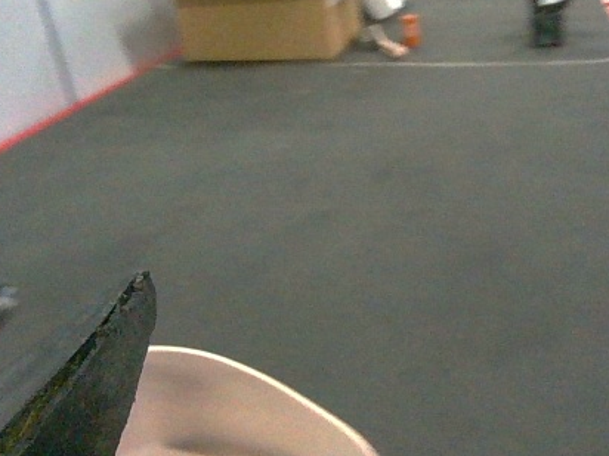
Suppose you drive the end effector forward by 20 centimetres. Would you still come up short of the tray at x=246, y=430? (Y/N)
N.

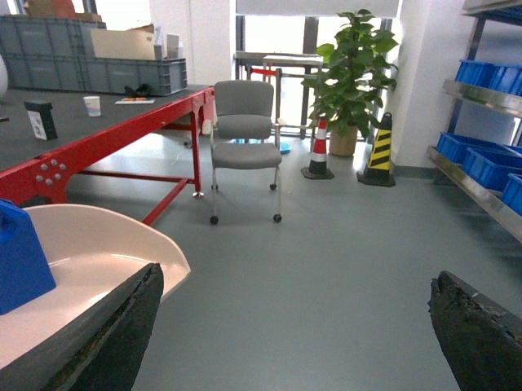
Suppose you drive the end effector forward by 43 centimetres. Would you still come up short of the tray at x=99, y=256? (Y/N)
N.

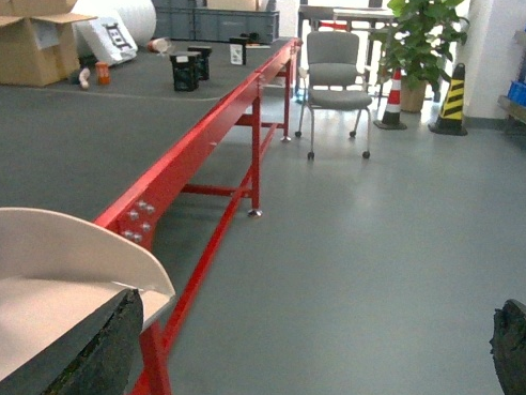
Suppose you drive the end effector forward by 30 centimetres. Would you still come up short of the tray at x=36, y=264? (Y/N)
N.

